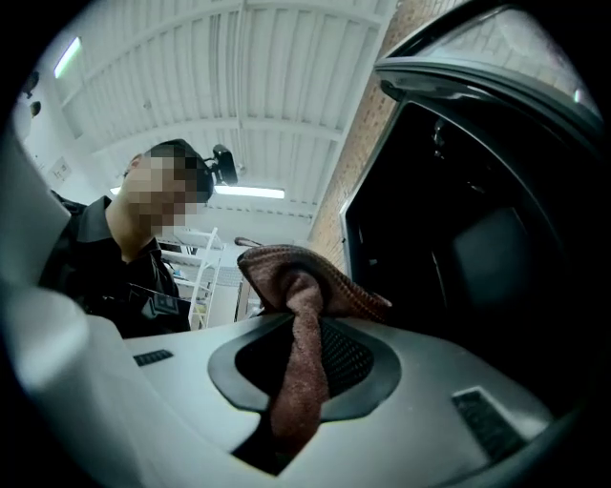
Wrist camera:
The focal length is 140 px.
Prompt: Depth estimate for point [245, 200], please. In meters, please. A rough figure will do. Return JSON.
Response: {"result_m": 2.88}

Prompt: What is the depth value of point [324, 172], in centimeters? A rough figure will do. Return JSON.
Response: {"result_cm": 230}

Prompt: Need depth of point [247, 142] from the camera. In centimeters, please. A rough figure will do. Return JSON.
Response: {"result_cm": 181}

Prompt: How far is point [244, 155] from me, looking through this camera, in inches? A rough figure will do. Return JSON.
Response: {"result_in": 78}

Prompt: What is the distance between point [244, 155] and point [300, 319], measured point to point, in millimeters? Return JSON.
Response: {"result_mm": 2544}

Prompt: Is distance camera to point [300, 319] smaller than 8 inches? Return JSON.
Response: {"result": true}

